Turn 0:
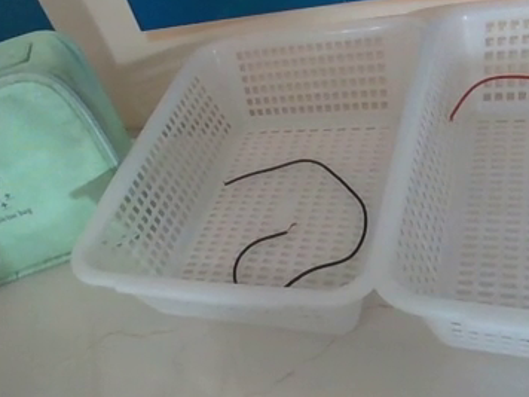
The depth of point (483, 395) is 419 millimetres.
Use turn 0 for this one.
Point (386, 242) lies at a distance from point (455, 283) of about 112 millimetres.
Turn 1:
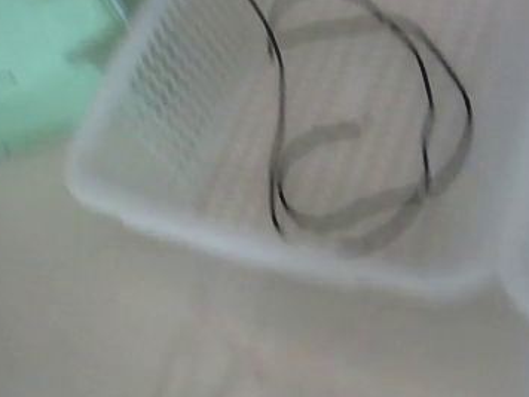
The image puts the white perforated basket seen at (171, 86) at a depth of 423 millimetres.
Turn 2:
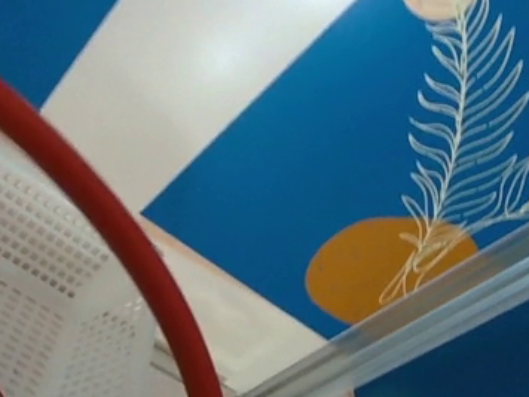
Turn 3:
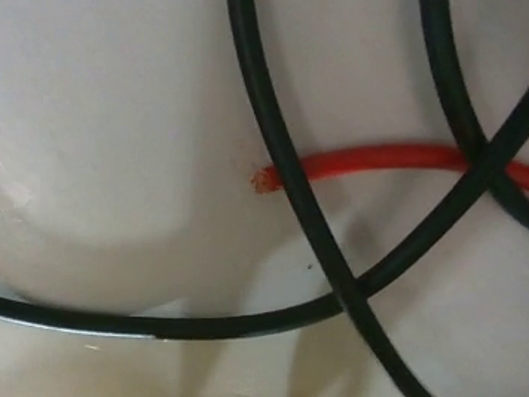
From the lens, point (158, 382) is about 88 millimetres away.
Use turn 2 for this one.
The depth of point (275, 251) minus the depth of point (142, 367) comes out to 101 millimetres.
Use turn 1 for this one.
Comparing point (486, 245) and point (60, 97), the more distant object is point (60, 97).
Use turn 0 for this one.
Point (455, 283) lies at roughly 480 millimetres from the camera.
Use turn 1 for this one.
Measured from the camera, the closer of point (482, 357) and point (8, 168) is point (482, 357).
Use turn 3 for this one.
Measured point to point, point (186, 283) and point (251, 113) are 26 millimetres apart.
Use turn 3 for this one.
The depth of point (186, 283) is 83 millimetres.
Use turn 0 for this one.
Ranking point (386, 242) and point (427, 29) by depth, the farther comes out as point (427, 29).
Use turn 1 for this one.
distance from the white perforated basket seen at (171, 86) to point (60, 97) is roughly 104 millimetres
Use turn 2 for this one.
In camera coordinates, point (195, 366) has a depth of 59 millimetres.
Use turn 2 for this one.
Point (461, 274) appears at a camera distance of 555 millimetres.
